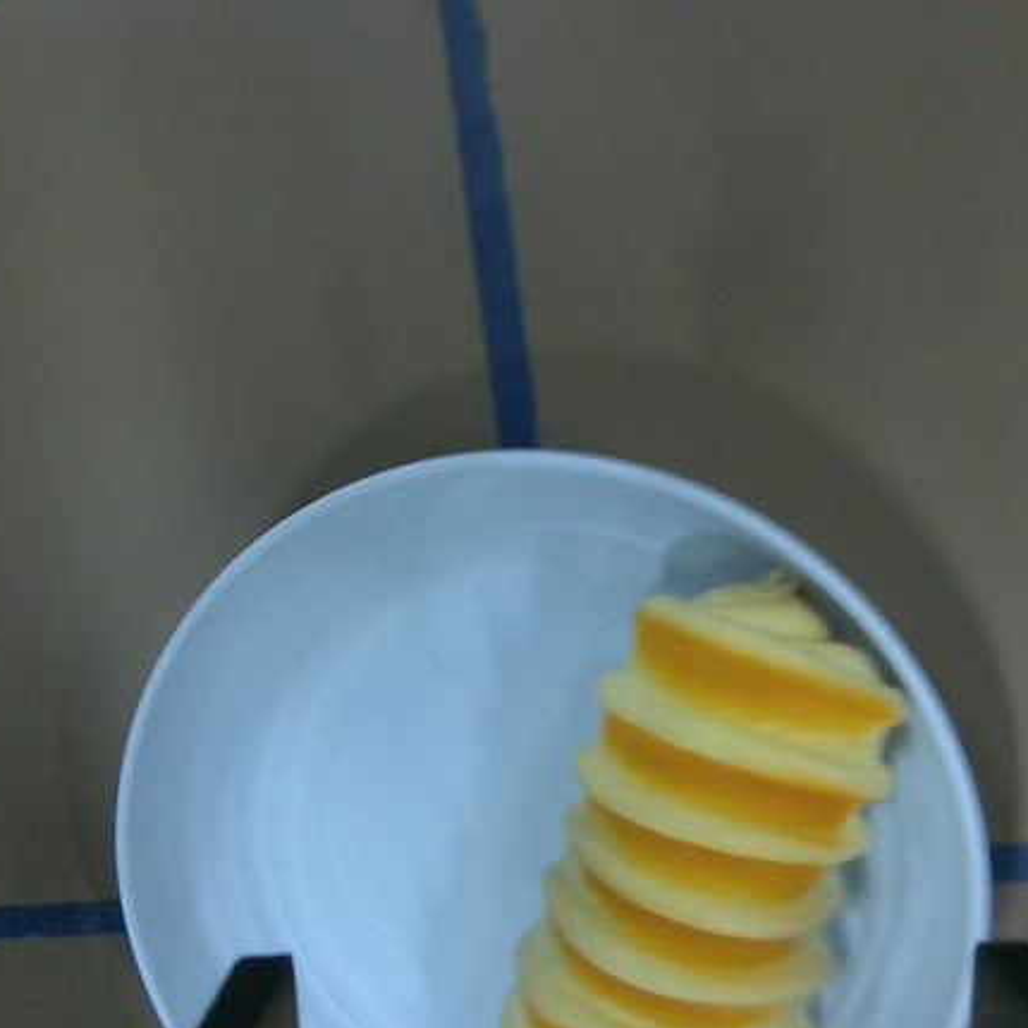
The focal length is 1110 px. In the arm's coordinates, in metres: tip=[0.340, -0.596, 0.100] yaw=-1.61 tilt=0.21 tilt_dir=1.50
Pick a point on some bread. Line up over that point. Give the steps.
Bread: at (706, 861)
Spot straight below the gripper: (672, 830)
Gap right in the picture: about 0.006 m
Gap up in the picture: about -0.007 m
Picture right, in the arm's axes = (cos(yaw), sin(yaw)) = (cos(-1.61), sin(-1.61)) = (-0.039, -0.999)
Picture up, in the arm's axes = (-sin(yaw), cos(yaw)) = (0.999, -0.039)
Move = gap right * picture right + gap up * picture up = 0.006 * (-0.039, -0.999) + (-0.007) * (0.999, -0.039) = (-0.007, -0.006) m
New position = tip + move = (0.340, -0.596) + (-0.007, -0.006) = (0.333, -0.602) m
Distance to move = sqrt((-0.007)^2 + (-0.006)^2) = 0.009 m
Already lined up (within 0.02 m)? 0.009 < 0.02, so yes
